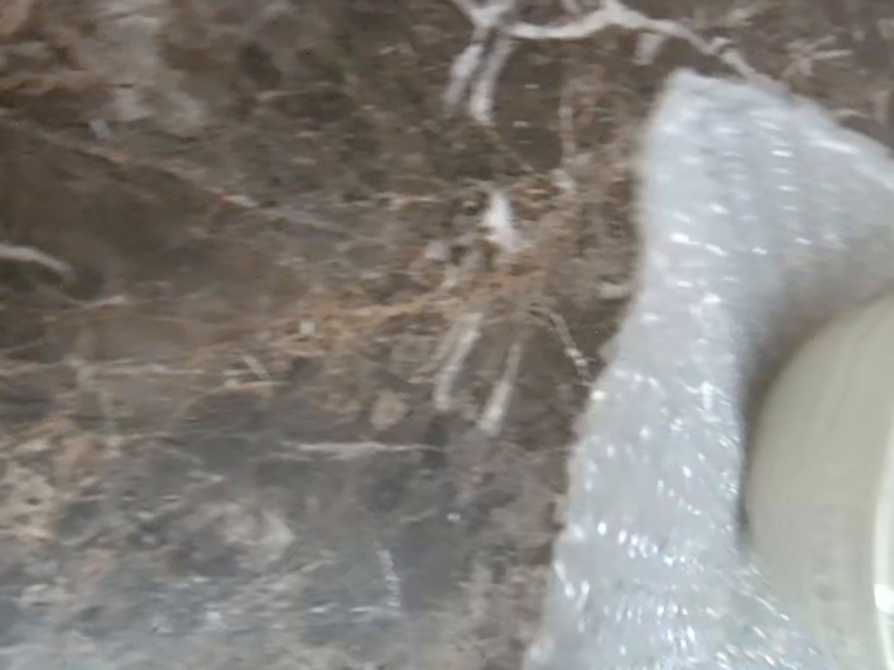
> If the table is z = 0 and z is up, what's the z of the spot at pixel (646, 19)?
0.0 centimeters.
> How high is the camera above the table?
17.4 centimeters.
